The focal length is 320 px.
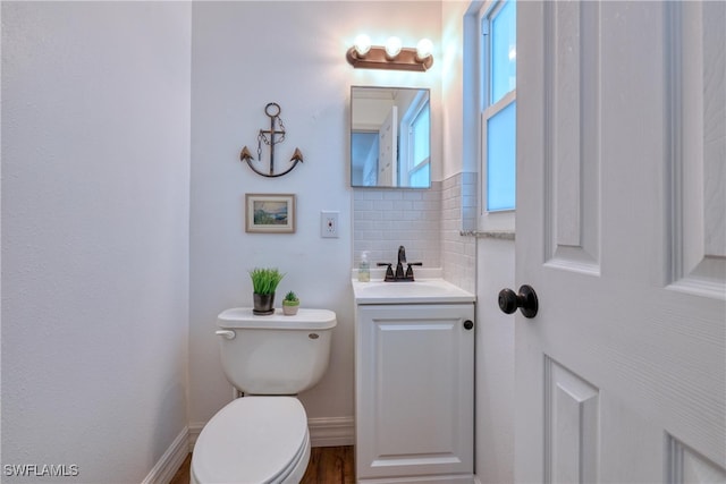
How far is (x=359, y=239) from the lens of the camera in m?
1.67

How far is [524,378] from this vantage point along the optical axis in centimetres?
65

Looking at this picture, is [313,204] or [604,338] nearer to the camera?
[604,338]

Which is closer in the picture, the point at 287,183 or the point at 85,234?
the point at 85,234

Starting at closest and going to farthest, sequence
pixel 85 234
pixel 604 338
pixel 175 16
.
pixel 604 338
pixel 85 234
pixel 175 16

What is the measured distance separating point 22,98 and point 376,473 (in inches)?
62.1

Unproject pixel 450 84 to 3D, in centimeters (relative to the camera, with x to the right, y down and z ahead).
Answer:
(43, -77, 157)

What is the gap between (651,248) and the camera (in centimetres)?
37

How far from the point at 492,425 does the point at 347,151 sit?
4.42ft

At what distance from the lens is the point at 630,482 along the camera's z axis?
40cm

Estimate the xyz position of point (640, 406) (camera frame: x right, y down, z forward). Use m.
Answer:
(0.34, 0.20, 0.39)

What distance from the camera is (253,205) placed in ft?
5.32

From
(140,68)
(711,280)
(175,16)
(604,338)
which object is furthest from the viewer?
(175,16)

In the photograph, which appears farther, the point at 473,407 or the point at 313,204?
the point at 313,204

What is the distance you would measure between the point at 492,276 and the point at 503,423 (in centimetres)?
49

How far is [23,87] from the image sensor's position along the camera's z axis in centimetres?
74

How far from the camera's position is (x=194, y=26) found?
161 centimetres

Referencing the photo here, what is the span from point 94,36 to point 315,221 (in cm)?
102

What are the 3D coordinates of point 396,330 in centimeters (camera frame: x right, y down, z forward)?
(13, 34, 125)

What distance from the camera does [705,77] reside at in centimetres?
32

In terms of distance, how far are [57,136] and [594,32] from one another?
1.17m

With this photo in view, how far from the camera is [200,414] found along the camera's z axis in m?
1.61

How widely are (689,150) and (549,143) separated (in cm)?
24
